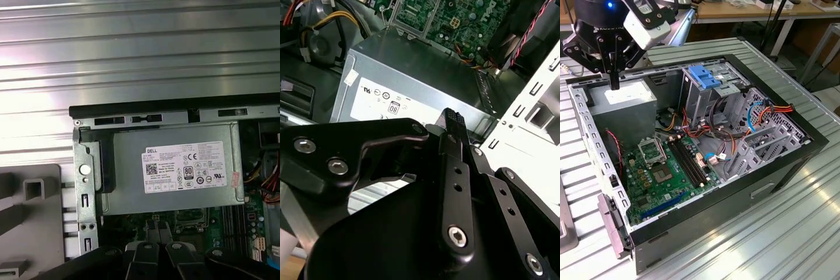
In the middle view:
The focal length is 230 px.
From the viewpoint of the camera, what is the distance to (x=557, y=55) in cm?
15.9

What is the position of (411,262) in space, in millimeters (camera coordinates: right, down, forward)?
(-2, 32, 61)

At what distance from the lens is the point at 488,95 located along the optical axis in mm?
252

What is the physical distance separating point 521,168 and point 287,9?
0.446 metres

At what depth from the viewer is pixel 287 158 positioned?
69mm

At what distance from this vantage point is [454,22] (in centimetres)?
28.3

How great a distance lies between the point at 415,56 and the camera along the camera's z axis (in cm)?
24.8

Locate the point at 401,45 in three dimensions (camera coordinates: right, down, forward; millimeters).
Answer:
(-21, -105, 257)

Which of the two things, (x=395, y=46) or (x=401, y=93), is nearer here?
(x=401, y=93)

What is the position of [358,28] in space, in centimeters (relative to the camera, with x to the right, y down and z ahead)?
(-8.4, -15.3, 32.1)

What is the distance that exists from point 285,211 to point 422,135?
0.062 meters

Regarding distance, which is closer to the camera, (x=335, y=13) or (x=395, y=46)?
(x=395, y=46)

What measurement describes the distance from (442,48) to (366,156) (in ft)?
0.869

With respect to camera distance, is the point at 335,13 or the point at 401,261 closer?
the point at 401,261

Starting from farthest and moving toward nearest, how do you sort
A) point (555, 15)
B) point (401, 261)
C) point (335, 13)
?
point (335, 13), point (555, 15), point (401, 261)

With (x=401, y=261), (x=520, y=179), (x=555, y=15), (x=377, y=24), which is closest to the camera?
(x=401, y=261)

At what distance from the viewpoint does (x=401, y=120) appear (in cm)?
11.5

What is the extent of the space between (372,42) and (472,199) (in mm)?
187

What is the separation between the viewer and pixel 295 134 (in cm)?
7.8

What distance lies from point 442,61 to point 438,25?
55 mm

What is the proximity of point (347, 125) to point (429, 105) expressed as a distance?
0.407ft

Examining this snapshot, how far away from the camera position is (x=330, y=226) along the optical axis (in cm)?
6.3

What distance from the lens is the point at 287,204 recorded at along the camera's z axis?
74 mm
